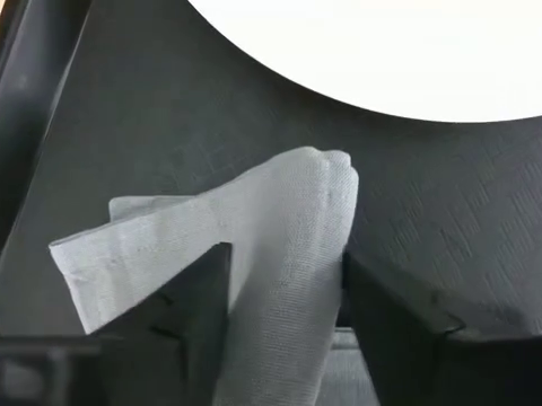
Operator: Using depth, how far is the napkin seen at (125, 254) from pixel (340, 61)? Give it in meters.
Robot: 0.110 m
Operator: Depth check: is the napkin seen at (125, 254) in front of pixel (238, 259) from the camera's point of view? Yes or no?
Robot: no
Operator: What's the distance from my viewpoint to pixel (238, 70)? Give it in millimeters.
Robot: 159 mm
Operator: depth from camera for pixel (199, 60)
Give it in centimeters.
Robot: 16.0 cm
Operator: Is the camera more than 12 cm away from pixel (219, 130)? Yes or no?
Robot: yes
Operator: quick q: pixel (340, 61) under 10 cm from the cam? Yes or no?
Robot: no
